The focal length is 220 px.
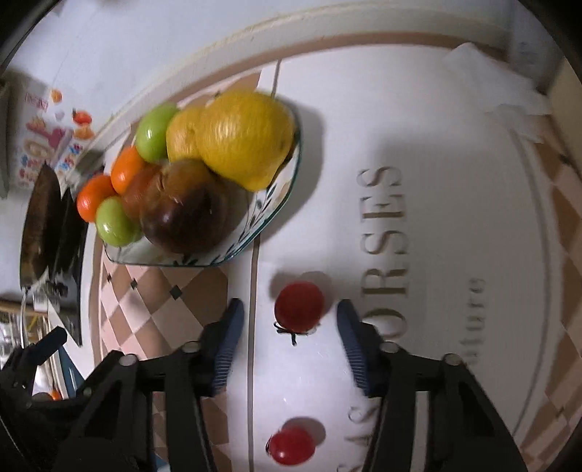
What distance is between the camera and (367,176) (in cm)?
13.9

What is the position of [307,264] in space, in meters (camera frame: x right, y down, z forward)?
(0.011, 0.011, 0.144)

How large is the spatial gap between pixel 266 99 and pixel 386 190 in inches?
3.64

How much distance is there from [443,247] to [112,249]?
31.9cm

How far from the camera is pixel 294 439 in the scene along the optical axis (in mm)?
108

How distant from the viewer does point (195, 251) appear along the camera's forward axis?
0.434 feet

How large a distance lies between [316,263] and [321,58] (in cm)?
21.6

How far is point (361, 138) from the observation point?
14.5cm

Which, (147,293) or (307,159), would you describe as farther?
(147,293)

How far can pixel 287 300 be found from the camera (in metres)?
0.12

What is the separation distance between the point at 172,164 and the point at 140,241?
0.12m

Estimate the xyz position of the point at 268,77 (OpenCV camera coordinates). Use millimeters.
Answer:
(-23, -186, 195)

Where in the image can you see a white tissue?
(491, 91)

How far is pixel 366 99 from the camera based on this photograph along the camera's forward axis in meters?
0.15

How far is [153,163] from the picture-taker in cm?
17.6

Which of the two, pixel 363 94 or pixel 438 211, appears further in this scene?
pixel 363 94

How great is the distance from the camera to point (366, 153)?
0.14 m

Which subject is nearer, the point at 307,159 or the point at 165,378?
the point at 165,378
